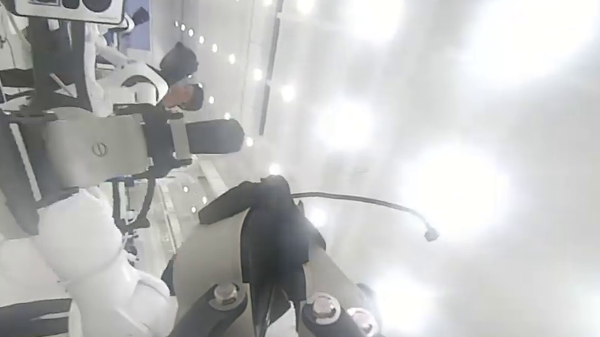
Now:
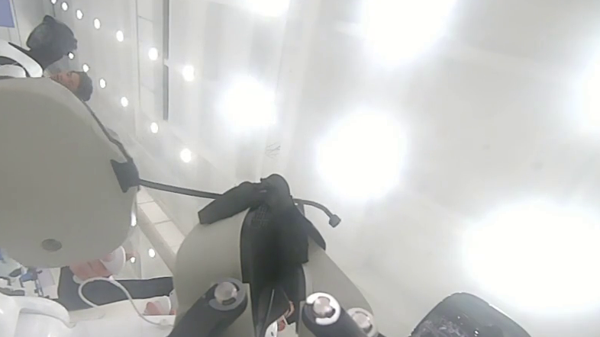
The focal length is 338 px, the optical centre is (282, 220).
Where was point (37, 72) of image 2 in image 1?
[164, 89]
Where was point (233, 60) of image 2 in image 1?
[331, 83]
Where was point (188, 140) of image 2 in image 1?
[278, 155]
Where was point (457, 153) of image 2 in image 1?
[574, 195]
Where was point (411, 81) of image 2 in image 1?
[523, 111]
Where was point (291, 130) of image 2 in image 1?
[380, 154]
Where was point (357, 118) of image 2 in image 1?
[455, 147]
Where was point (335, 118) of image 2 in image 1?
[430, 145]
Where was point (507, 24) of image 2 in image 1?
out of view
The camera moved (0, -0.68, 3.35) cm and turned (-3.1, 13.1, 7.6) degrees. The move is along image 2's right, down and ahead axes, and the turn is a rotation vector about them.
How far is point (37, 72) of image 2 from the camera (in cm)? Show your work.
Same point in image 1: (164, 89)
Lens distortion: small
With the camera's turn undone = (164, 89) rotated by (3.1, -13.1, -7.6) degrees = (43, 74)
Parallax in x = 43 - 37 = 6 px, too small to triangulate
Depth ≈ 177.9 cm
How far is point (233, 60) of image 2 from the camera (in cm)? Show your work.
Same point in image 1: (331, 83)
Lens distortion: small
With the camera's turn undone = (331, 83) rotated by (3.1, -13.1, -7.6) degrees = (234, 61)
Parallax in x = 234 - 233 = 1 px, too small to triangulate
Depth ≈ 494.9 cm
